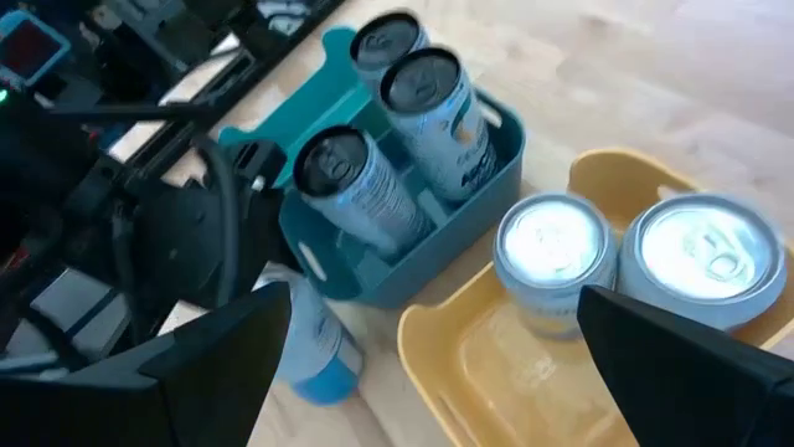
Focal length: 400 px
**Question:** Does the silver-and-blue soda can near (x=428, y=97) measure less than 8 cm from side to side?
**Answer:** yes

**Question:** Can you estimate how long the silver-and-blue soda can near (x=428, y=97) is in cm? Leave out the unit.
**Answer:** 11.2

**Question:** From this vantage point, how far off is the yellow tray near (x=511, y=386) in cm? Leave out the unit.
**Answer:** 29.8

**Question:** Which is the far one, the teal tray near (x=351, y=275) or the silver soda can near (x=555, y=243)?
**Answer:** teal tray

